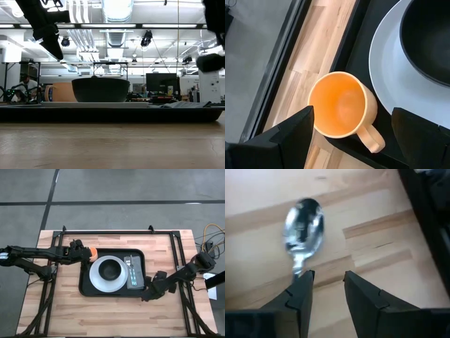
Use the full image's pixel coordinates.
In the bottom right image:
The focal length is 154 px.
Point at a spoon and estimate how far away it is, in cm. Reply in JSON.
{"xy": [304, 228], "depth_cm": 14.2}
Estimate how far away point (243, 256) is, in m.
0.139
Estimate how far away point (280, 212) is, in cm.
14.9
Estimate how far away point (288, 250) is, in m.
0.141
